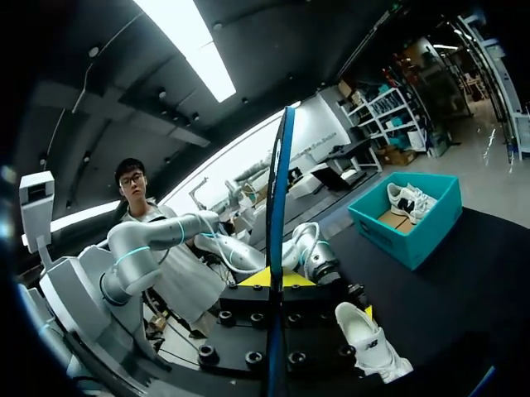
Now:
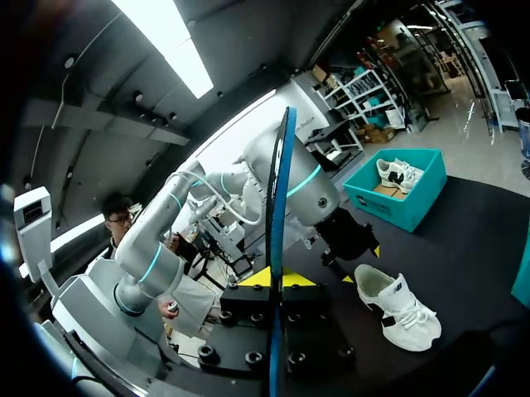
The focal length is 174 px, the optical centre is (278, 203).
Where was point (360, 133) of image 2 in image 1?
[380, 153]
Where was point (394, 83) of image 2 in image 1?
[418, 103]
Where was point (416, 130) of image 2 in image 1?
[437, 154]
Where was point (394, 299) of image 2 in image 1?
[366, 355]
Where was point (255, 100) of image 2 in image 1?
[279, 110]
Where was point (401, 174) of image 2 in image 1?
[411, 202]
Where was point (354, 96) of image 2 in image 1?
[378, 114]
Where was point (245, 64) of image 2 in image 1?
[271, 72]
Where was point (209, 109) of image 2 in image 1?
[233, 114]
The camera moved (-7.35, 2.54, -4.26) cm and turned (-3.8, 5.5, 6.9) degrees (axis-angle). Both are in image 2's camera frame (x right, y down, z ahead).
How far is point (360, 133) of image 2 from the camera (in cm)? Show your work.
Same point in image 1: (380, 153)
Lens distortion: too large to triangulate
Estimated depth ≈ 349.1 cm
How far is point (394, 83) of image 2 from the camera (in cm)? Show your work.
Same point in image 1: (418, 103)
Lens distortion: too large to triangulate
Estimated depth ≈ 198.1 cm
